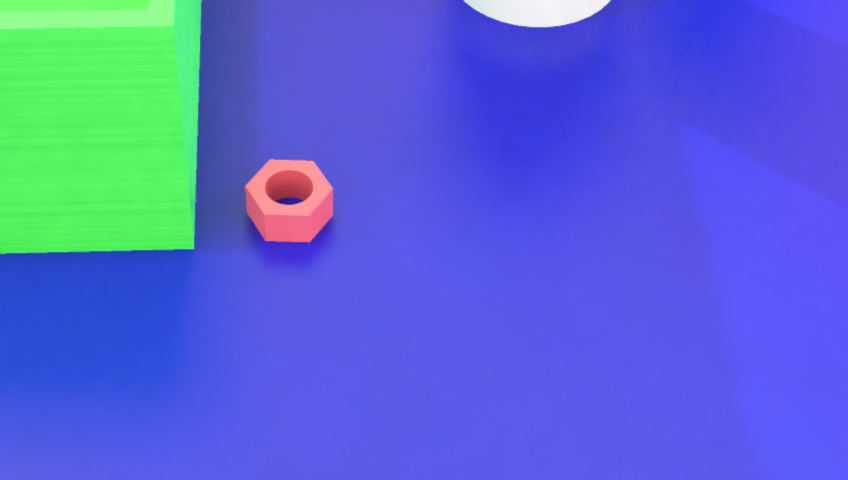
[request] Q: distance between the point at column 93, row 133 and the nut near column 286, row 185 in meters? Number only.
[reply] 0.061
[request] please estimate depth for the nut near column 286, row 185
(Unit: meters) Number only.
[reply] 0.494
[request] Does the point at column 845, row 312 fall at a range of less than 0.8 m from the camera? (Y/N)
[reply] Y
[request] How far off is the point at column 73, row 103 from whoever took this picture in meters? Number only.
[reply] 0.445
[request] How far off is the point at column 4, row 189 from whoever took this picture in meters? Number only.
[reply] 0.465
